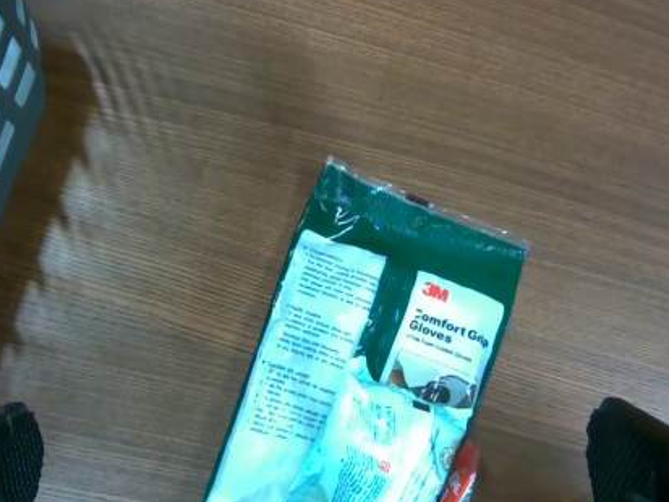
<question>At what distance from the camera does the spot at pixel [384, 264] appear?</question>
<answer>30.5 cm</answer>
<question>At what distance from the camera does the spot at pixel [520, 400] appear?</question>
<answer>32.5 cm</answer>
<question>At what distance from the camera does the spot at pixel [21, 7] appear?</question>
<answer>23.0 cm</answer>
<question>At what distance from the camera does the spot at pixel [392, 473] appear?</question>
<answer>26.0 cm</answer>
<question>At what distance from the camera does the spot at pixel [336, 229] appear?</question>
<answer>30.7 cm</answer>
